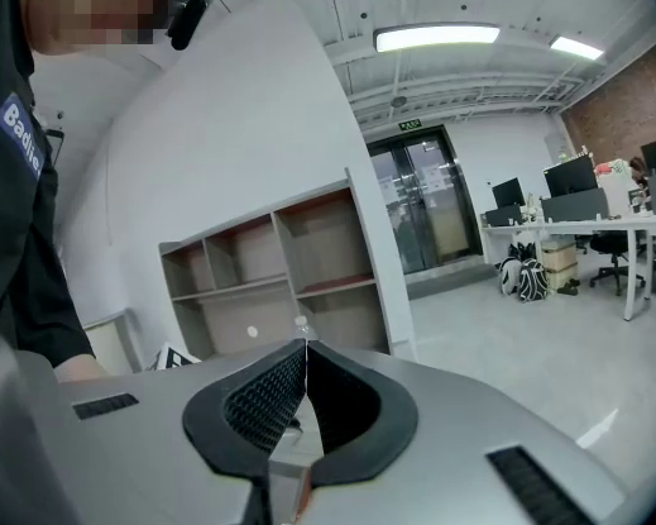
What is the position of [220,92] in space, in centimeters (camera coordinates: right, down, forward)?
(-51.3, -82.7, 64.0)

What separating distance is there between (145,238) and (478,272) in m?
3.990

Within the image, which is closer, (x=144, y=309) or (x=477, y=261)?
(x=144, y=309)

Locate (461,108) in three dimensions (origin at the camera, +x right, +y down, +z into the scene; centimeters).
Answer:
(222.6, -238.1, 219.1)

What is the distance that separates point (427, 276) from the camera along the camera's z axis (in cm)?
298.4

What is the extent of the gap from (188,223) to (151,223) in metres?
0.358

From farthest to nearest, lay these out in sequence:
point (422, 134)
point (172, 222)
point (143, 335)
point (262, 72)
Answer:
point (422, 134), point (143, 335), point (172, 222), point (262, 72)

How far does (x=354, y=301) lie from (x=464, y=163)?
11.455ft

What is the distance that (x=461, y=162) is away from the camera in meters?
2.683

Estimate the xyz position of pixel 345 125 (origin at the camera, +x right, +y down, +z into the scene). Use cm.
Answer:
(7.3, -48.7, 59.1)

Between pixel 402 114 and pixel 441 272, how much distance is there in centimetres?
260.6

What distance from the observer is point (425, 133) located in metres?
2.749

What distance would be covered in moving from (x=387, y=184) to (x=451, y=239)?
1.423 m

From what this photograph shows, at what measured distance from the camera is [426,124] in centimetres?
260.9

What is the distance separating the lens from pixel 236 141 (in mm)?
661

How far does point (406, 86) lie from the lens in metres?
1.650

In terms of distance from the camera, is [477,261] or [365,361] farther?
[477,261]

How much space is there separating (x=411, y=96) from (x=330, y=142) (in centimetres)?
240.3

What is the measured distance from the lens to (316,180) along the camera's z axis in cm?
63.4

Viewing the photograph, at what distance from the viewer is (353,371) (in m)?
0.076

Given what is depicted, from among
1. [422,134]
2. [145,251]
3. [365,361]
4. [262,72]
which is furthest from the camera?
[422,134]

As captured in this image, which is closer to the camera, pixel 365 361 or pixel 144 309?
pixel 365 361

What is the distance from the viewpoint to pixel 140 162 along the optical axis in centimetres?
79.1
